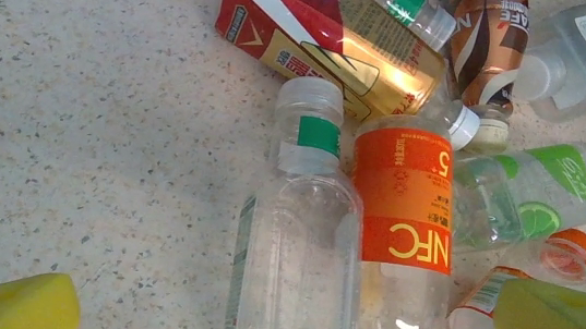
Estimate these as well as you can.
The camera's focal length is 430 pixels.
If the gripper is at the image centre, which way, right or left, must it move in the image to get away from the glossy brown-sleeved bottle @ 487,13?
left
After img = np.flipud(img), which side of the glossy brown-sleeved bottle @ 487,13 is the red-and-gold labelled bottle @ 323,25 on, left or right?
left
